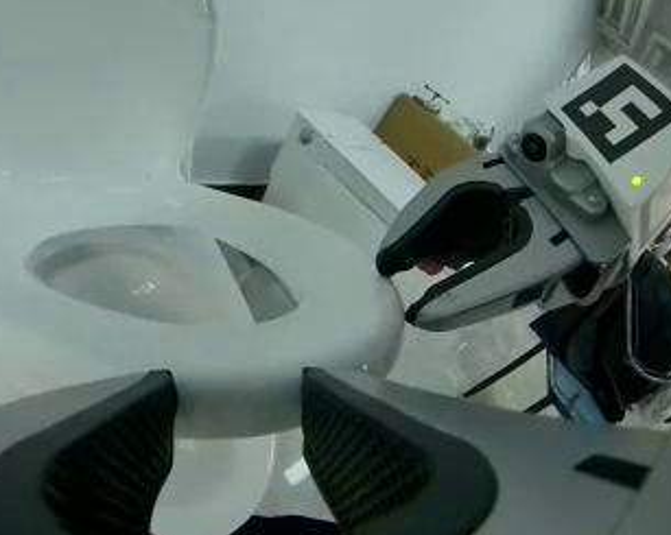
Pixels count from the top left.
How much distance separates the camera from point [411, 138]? 55.9 in
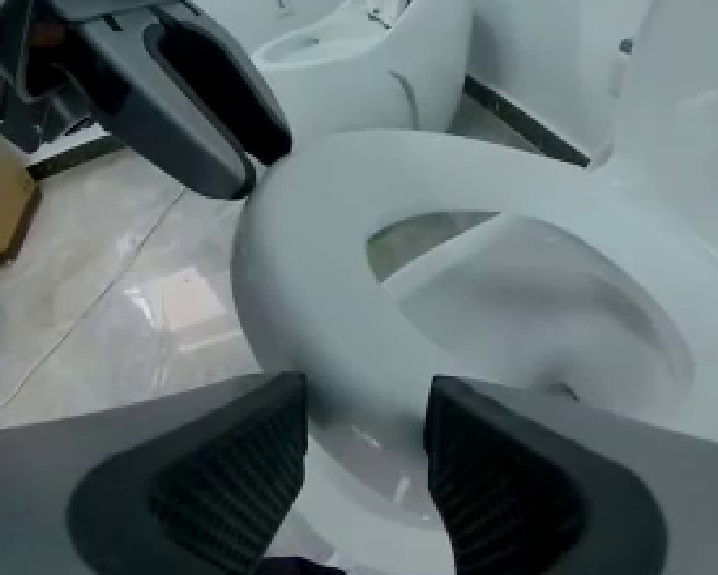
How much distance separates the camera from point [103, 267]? 46.1 in
